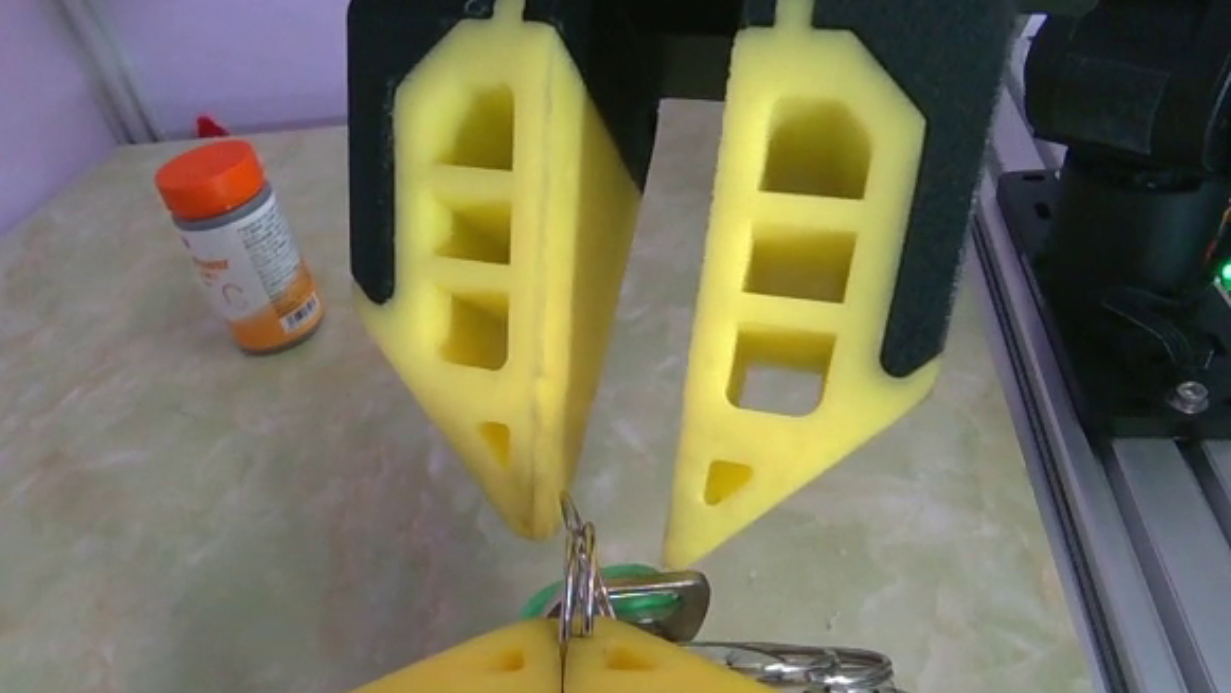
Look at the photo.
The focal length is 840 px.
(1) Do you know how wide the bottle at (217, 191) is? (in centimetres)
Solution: Approx. 5.2 centimetres.
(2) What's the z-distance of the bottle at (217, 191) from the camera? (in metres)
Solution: Approx. 0.413 metres.
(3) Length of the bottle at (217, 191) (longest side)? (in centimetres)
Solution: Approx. 11.6 centimetres.
